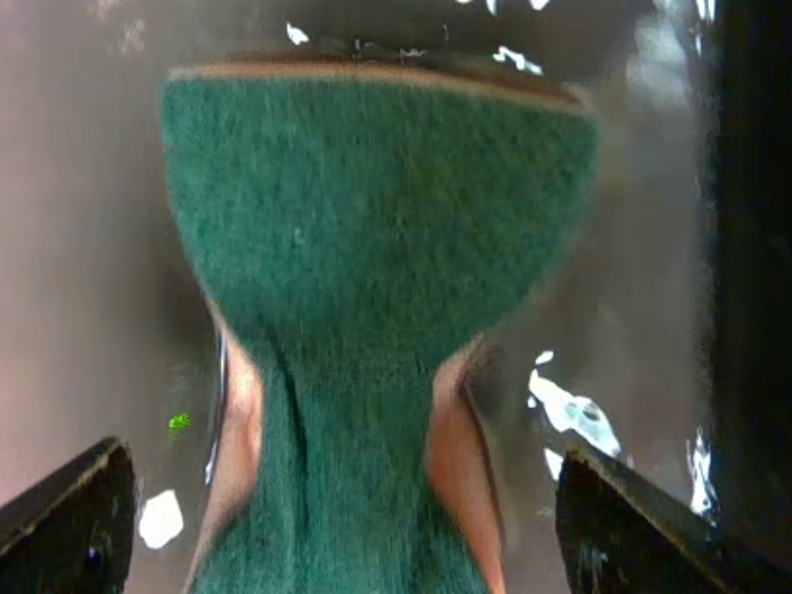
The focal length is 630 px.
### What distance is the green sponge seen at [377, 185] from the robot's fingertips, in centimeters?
approx. 4.5 centimeters

